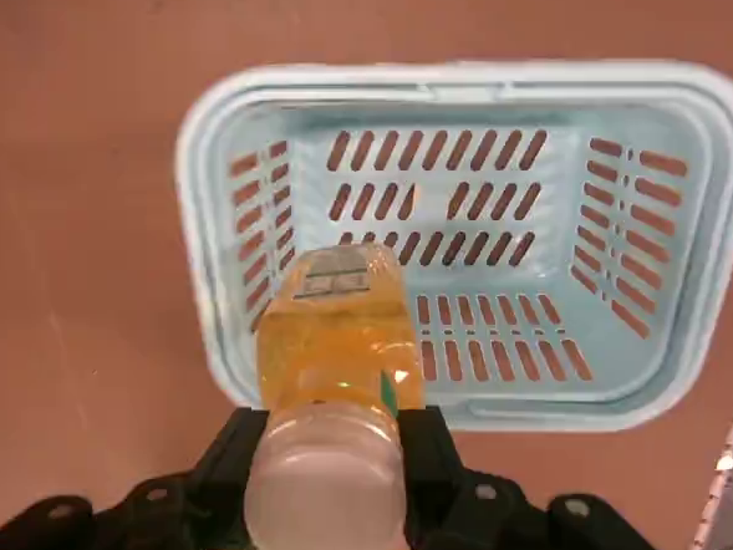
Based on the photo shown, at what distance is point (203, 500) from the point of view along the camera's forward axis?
10.5 cm

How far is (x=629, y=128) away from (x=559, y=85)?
130mm

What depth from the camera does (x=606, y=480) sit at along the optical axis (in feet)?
1.896

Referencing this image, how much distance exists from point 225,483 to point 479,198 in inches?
15.25

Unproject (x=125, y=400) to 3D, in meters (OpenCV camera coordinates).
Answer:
(-0.283, 0.147, 0.563)

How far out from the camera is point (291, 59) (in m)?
0.412

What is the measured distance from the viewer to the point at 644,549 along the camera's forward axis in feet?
0.268

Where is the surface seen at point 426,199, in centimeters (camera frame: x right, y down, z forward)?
(5.6, -7.1, 45.2)

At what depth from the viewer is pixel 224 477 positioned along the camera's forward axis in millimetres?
107

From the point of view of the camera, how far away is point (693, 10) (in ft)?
1.258

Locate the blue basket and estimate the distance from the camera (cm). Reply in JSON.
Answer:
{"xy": [229, 345], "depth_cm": 32.0}

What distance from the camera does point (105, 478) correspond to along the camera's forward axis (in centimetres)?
61.3

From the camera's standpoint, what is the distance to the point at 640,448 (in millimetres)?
557

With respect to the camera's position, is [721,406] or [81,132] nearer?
[81,132]

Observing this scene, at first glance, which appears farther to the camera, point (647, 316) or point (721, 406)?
point (721, 406)

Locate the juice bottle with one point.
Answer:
(335,332)

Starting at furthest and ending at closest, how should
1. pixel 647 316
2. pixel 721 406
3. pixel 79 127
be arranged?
pixel 721 406, pixel 79 127, pixel 647 316

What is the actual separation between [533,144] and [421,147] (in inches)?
3.92

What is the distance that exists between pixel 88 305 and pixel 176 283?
0.104m
